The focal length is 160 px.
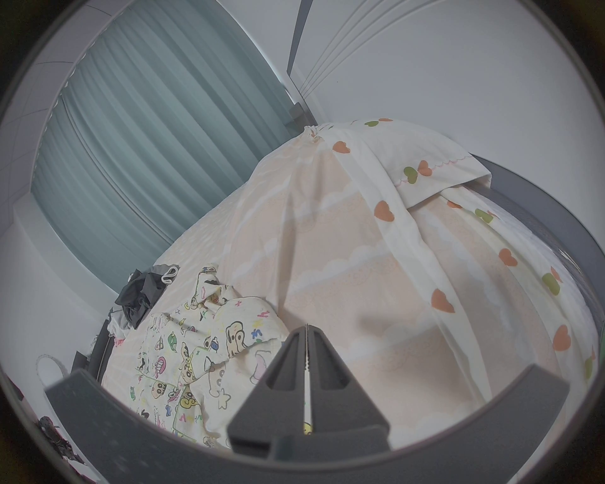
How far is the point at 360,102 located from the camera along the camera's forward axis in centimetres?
35.5

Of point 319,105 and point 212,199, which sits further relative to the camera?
point 212,199

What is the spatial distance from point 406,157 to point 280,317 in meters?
0.252

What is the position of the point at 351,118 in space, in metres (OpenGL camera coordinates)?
(0.169, 0.419, -0.461)

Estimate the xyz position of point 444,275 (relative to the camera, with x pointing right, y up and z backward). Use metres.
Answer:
(0.123, -0.029, -0.112)

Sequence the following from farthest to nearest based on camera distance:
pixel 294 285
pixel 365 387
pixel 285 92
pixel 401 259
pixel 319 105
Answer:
1. pixel 285 92
2. pixel 319 105
3. pixel 294 285
4. pixel 401 259
5. pixel 365 387

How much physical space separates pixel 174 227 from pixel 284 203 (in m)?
1.753

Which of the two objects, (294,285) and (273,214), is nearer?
(294,285)

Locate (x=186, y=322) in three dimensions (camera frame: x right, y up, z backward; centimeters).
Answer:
(-24.8, -17.4, -28.5)

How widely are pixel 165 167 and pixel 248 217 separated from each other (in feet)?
5.014

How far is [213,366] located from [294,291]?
0.148 meters

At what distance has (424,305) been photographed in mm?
108

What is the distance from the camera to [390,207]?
15.6 centimetres

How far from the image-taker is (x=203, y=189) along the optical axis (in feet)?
4.288

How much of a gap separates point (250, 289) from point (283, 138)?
148.2 cm

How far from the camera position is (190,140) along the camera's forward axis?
1050 millimetres

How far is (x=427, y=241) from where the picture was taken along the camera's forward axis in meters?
0.156

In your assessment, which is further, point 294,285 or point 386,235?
point 294,285

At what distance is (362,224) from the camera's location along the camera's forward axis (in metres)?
0.167

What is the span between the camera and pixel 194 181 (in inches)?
49.08

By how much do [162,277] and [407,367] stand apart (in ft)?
2.631

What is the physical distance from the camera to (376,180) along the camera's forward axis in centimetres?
16.8

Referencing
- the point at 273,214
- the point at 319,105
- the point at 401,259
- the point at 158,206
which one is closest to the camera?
the point at 401,259
